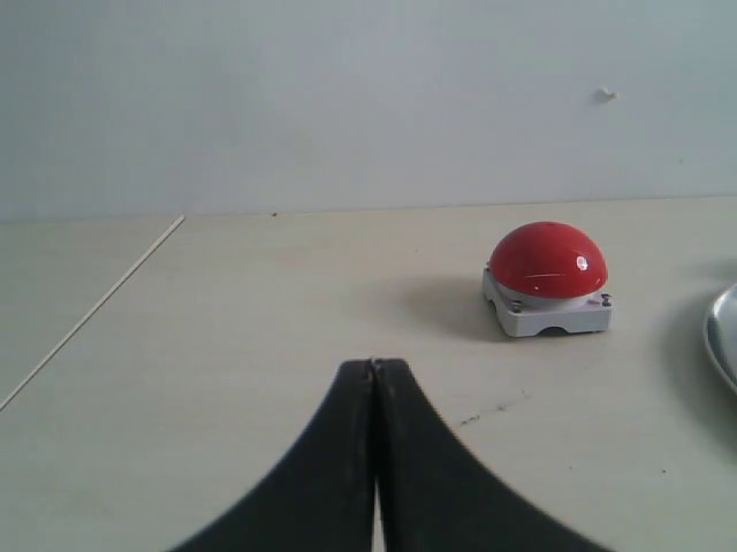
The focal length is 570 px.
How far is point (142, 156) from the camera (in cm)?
71.6
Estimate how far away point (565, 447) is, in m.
0.356
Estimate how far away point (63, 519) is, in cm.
34.7
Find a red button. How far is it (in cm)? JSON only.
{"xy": [544, 259], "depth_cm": 44.4}
